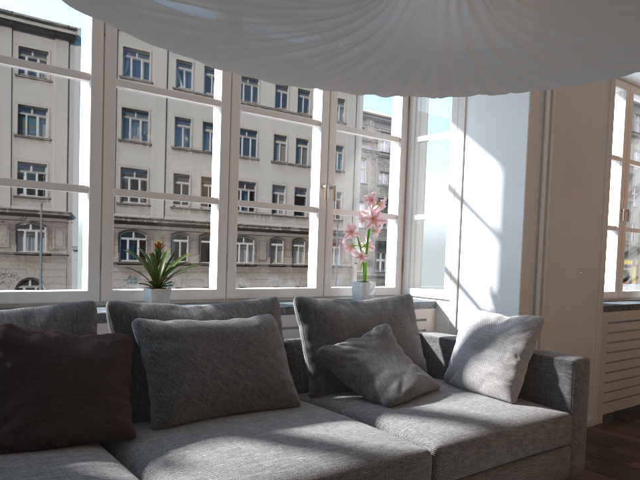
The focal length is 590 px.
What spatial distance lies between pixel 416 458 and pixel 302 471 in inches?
18.4

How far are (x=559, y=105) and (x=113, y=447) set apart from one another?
307 centimetres

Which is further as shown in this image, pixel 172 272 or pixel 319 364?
pixel 172 272

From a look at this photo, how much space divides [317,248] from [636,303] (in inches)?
96.0

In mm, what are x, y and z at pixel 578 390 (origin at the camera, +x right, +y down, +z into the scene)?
(1207, 703, 2717)

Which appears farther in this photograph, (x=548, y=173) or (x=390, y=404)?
(x=548, y=173)

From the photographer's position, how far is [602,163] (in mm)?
3930

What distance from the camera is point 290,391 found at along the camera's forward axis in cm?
248

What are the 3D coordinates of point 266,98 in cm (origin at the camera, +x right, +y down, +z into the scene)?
(-471, -1235, 5274)

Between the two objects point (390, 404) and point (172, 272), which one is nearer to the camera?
point (390, 404)

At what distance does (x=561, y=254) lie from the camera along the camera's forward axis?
365 cm

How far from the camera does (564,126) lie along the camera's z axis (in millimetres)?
3641

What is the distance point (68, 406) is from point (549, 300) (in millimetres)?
2771

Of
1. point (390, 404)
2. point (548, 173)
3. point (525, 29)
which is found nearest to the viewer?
point (525, 29)

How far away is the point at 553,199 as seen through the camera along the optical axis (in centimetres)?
359

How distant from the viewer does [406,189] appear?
13.6 feet

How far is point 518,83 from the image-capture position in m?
1.17

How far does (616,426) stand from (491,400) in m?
1.74

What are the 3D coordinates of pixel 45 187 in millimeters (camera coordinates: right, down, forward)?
(-1260, -238, 2755)

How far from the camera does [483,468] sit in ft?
7.49

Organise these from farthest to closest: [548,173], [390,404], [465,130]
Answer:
1. [465,130]
2. [548,173]
3. [390,404]

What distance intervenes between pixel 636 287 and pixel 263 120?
1579 inches

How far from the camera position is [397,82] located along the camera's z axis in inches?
46.9
